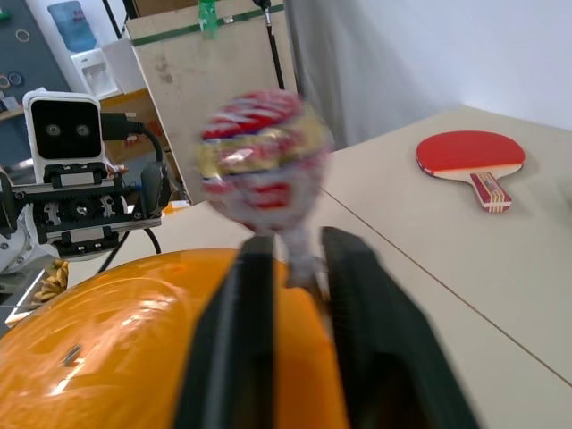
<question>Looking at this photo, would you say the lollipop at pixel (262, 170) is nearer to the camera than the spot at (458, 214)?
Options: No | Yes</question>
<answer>Yes</answer>
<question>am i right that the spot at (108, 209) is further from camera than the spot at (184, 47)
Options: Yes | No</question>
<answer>No</answer>
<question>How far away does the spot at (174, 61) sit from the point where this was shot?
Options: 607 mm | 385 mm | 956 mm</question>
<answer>956 mm</answer>
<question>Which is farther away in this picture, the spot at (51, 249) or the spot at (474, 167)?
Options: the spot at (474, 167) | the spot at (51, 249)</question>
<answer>the spot at (474, 167)</answer>
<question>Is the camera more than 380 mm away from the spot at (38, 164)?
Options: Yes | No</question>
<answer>No</answer>
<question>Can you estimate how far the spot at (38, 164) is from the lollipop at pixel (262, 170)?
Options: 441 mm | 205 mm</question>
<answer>205 mm</answer>
